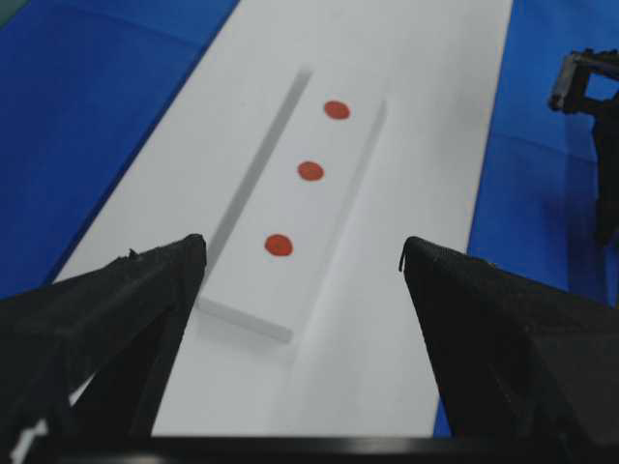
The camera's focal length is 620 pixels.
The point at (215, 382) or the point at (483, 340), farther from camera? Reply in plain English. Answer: For the point at (215, 382) versus the point at (483, 340), the deeper object is the point at (215, 382).
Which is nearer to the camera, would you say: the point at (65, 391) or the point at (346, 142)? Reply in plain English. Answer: Between the point at (346, 142) and the point at (65, 391), the nearer to the camera turns out to be the point at (65, 391).
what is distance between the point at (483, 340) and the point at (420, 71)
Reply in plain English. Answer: In the real scene, the point at (483, 340) and the point at (420, 71) are separated by 419 mm, point to point.
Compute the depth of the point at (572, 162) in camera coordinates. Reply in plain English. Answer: The depth of the point at (572, 162) is 463 mm.
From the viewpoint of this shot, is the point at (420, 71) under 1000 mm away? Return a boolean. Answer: true
